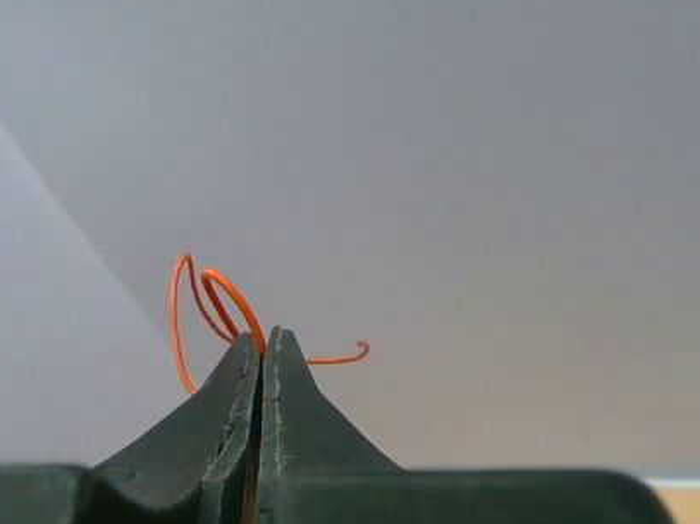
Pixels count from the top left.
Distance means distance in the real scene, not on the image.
Q: Work out how far the spot at pixel (289, 371) is from the spot at pixel (599, 289).
A: 58.2 cm
Q: How far into the scene is the spot at pixel (279, 129), counting from the camera?
A: 67.1 cm
Q: Can you tell me whether the spot at pixel (540, 48) or the spot at pixel (599, 289) is closer to the camera?
A: the spot at pixel (540, 48)
Q: which one closer to camera, the spot at pixel (289, 371) or the spot at pixel (210, 19)?
A: the spot at pixel (289, 371)
Q: How far away from the viewer does the spot at pixel (456, 98) sit?
A: 58.0 cm
Q: Depth estimate for the spot at pixel (372, 26), please.
A: 56.8 cm
